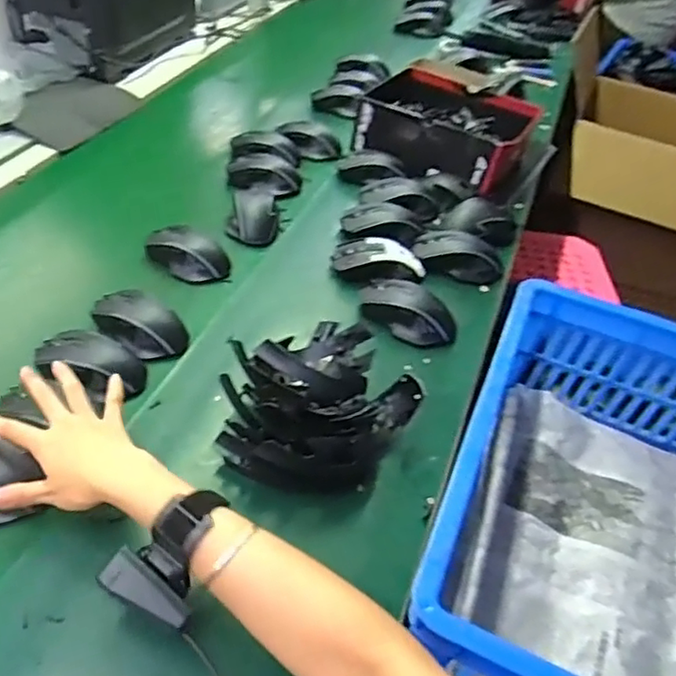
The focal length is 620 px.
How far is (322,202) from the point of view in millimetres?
938

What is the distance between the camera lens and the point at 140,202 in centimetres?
97.8

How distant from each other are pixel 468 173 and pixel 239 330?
0.482 m

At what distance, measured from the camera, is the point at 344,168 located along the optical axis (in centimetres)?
98.5

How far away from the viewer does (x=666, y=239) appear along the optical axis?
1733mm

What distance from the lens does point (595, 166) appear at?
213.3 cm

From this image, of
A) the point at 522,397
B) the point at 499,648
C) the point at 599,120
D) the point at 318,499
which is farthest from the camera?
the point at 599,120

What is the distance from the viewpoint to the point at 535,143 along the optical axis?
3.950ft

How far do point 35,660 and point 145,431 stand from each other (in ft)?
0.736

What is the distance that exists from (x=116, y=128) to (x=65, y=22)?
0.208m

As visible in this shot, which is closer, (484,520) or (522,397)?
(484,520)

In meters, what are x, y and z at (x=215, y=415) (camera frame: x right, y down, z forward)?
(-0.125, 0.080, 0.606)

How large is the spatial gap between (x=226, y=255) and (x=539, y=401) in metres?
0.436

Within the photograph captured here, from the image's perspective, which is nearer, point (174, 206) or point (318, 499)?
point (318, 499)

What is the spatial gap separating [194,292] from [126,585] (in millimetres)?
434

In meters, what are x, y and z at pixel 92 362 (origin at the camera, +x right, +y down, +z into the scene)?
(-0.247, 0.025, 0.588)

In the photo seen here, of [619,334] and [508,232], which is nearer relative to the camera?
[619,334]

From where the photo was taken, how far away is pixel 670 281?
1.830 metres

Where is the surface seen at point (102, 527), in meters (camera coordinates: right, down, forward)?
(-0.200, 0.160, 0.487)

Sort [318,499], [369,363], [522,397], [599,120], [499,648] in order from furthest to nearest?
[599,120], [522,397], [369,363], [318,499], [499,648]

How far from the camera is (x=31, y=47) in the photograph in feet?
3.610

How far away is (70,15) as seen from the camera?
40.79 inches

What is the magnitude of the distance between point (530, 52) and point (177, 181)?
89.8 centimetres
